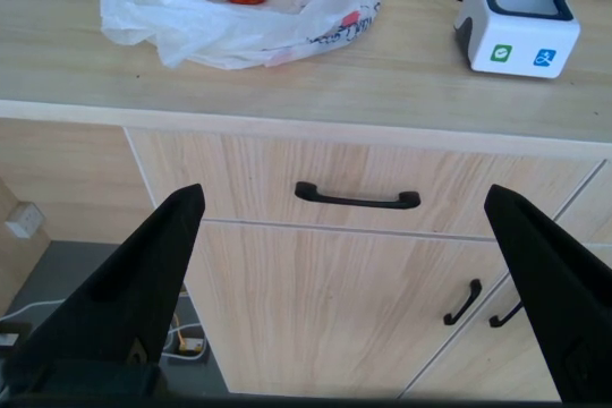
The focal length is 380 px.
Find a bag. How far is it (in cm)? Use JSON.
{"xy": [228, 35], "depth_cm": 31.6}
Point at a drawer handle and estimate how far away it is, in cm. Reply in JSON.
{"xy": [306, 188], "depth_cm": 39.4}
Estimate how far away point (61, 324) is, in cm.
7.3
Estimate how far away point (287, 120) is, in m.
0.336
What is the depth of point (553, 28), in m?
0.380
